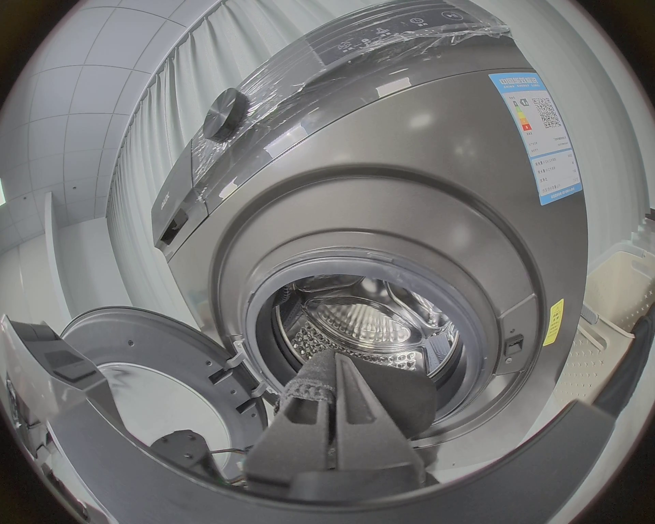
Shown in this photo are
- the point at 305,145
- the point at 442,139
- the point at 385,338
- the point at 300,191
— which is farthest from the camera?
the point at 385,338

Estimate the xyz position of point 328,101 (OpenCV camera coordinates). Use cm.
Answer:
(0.0, -12.4, 10.8)

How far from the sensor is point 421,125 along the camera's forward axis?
0.10 m

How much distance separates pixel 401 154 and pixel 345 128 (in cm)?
4.6

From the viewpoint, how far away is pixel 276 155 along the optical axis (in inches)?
5.38

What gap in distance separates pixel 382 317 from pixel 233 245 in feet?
1.42

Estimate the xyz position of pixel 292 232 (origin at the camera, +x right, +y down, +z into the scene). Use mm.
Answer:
(-35, -28, 170)

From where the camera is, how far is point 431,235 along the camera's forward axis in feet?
0.41

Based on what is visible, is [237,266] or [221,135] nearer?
[221,135]

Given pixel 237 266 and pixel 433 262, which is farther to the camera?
pixel 237 266

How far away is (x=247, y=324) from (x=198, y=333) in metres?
0.10

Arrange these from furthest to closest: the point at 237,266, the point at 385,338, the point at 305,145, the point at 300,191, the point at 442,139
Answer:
the point at 385,338, the point at 237,266, the point at 300,191, the point at 305,145, the point at 442,139

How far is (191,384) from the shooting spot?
199 millimetres

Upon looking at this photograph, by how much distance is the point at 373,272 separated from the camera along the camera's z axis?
146 millimetres

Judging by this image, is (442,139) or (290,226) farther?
(290,226)

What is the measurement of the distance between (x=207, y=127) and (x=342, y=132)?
0.15m

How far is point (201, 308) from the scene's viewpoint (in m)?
0.27

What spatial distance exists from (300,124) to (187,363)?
34.2cm

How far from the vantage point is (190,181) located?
0.573 feet

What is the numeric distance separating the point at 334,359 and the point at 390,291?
39.5 cm

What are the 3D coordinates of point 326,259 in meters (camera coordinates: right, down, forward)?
(-0.002, -0.002, 0.159)

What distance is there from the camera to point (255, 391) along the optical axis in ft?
0.86

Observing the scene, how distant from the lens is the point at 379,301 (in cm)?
46.7
